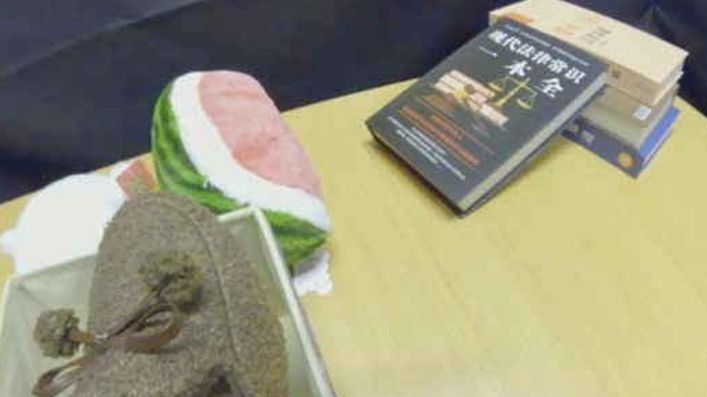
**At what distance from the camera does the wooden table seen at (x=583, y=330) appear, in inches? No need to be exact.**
14

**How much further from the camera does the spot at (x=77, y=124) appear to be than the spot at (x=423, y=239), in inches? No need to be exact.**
6

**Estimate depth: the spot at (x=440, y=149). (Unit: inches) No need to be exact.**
19

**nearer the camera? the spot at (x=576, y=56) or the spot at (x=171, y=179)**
spot at (x=171, y=179)

